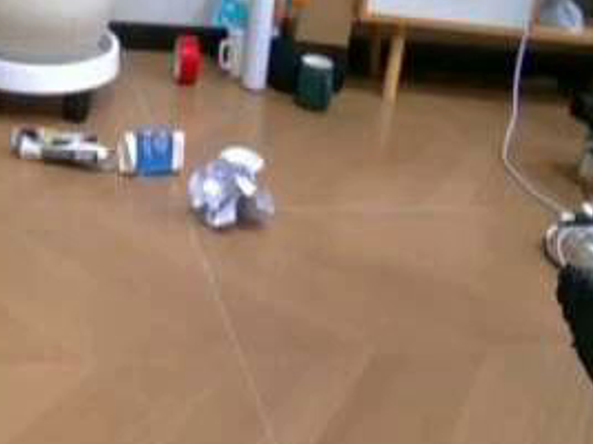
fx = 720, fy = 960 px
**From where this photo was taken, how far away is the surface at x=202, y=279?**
1119 millimeters

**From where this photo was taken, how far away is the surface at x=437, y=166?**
1695 millimeters

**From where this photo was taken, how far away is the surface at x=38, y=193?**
1244 millimeters

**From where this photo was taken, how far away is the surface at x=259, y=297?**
1115 millimeters

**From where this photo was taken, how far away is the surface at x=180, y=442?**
826 millimeters

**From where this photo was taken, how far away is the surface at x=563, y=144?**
1978 millimeters

